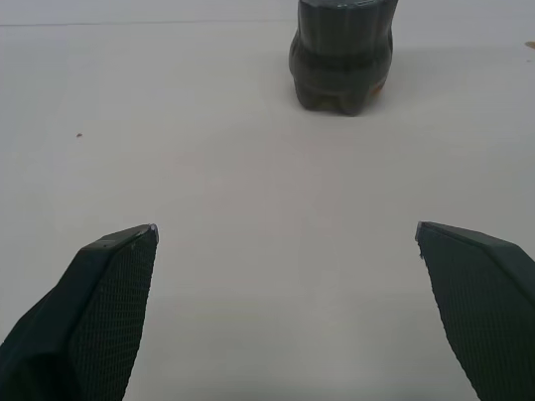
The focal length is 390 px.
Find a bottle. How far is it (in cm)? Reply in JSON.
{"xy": [340, 55], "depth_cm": 20.6}
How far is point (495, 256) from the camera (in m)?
0.073
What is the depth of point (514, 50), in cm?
25.6
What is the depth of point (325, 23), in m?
0.196
